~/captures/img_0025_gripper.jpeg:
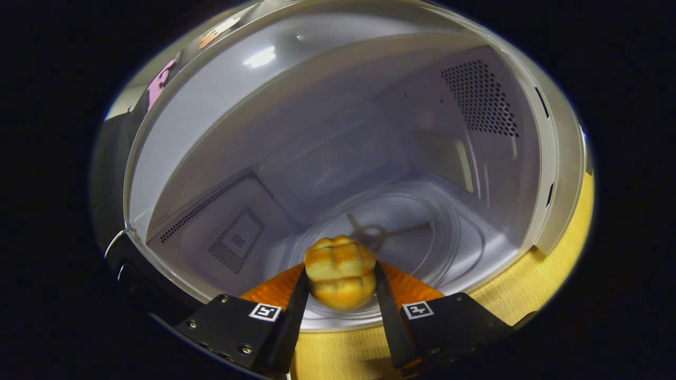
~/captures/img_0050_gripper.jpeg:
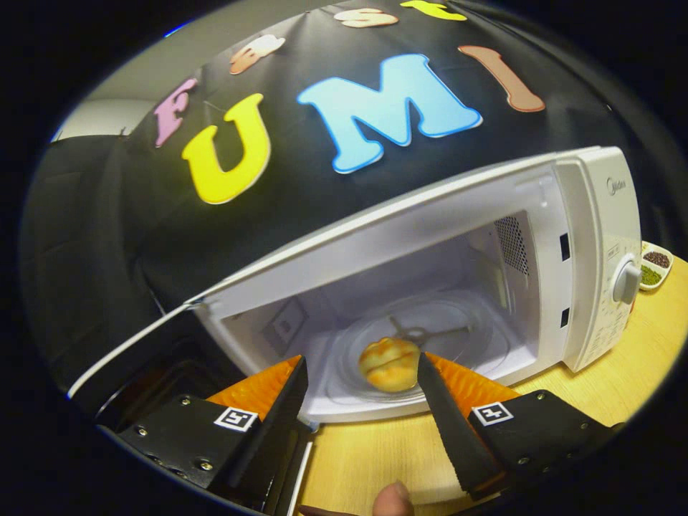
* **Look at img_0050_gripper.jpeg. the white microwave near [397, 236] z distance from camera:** 118 millimeters
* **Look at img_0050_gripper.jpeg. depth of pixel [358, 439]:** 192 millimeters
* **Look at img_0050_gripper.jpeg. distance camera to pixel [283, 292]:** 143 millimeters
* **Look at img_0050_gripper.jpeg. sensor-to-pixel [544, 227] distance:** 107 millimeters
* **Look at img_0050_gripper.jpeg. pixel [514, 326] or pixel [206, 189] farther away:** pixel [206, 189]
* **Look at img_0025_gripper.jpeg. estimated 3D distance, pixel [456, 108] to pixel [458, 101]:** 9 millimeters
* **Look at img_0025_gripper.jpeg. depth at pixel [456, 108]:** 93 millimeters
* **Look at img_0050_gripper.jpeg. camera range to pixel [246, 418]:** 62 millimeters
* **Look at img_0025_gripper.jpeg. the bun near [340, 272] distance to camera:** 111 millimeters
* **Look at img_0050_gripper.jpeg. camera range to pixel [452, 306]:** 302 millimeters
